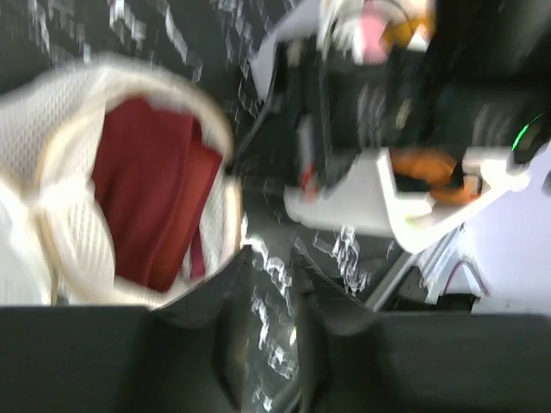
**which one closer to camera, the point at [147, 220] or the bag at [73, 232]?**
The bag at [73, 232].

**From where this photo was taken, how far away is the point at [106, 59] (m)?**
0.310 metres.

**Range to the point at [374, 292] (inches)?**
21.2 inches.

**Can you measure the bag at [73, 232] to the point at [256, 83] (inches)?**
11.2 inches.

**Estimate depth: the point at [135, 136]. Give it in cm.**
24.7 centimetres.

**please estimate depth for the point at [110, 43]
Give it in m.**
0.313 metres.

